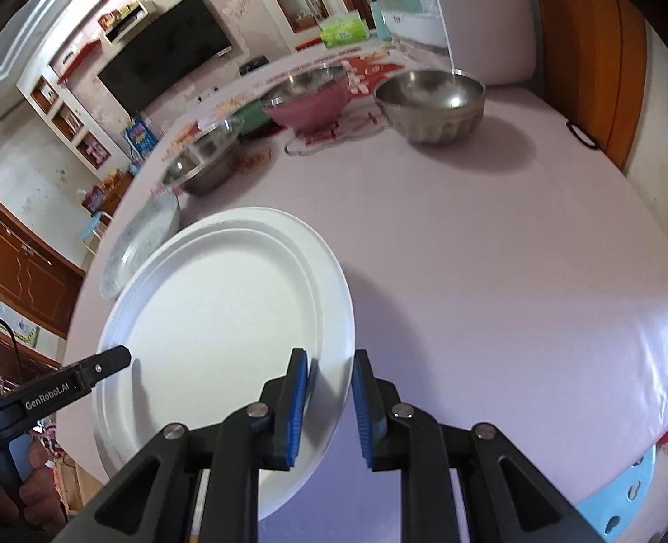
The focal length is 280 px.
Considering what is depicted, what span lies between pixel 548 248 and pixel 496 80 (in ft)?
0.889

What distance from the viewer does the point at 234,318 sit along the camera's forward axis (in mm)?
168

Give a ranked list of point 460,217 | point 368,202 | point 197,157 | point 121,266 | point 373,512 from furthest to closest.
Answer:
point 197,157, point 121,266, point 368,202, point 460,217, point 373,512

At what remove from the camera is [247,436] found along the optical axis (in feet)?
0.207

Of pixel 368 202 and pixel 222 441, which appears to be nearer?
pixel 222 441

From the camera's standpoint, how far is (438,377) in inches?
5.61

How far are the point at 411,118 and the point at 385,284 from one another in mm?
143

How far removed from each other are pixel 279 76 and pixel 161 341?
713mm

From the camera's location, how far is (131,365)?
0.589 ft

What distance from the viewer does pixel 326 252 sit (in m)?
0.146

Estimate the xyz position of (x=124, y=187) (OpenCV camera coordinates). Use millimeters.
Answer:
(-1879, -792, 1897)

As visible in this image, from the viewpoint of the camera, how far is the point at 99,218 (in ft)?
5.794

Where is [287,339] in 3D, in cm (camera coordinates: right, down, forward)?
(-2.5, 3.7, 14.7)

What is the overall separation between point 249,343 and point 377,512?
4.99 inches

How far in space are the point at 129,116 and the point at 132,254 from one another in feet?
8.023

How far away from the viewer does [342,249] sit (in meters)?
0.213

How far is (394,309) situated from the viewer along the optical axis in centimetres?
17.4

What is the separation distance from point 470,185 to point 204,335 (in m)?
0.237

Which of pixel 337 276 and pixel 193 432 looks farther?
pixel 337 276

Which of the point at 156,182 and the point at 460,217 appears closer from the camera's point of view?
the point at 460,217

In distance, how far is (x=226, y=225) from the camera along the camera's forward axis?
192 mm

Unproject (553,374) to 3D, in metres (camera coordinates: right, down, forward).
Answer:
(0.129, 0.058, 0.116)

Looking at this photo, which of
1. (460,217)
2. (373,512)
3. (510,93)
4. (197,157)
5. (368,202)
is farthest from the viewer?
(197,157)
